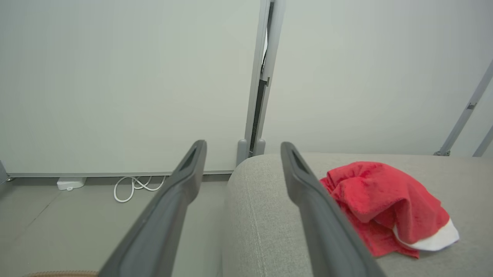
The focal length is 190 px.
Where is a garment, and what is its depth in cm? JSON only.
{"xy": [378, 199], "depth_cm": 22.3}
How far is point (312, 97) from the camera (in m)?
0.749
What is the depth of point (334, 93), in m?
0.754
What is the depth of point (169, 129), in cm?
71.9
